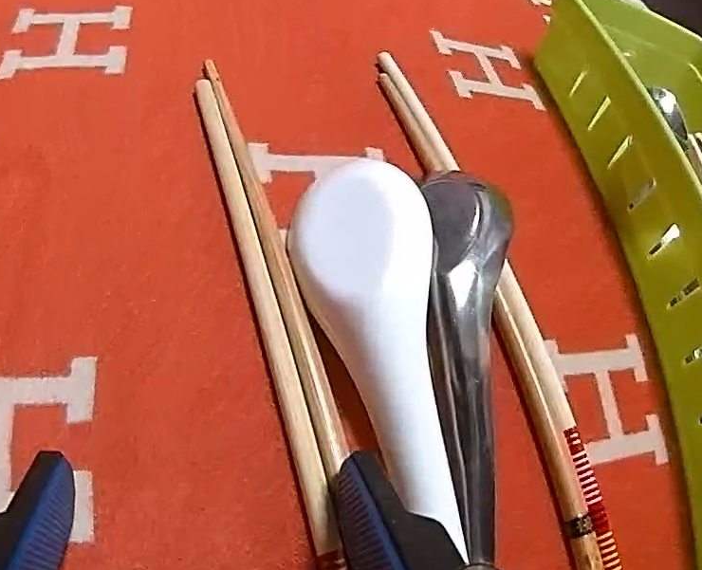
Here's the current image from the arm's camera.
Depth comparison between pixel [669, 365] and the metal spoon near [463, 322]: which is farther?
pixel [669, 365]

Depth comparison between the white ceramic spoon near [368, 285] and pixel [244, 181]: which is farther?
pixel [244, 181]

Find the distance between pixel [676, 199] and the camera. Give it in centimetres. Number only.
18.1

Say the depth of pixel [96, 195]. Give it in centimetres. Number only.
15.4

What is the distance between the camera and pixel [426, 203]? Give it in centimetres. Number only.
15.6

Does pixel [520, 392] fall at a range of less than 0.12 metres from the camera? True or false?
False

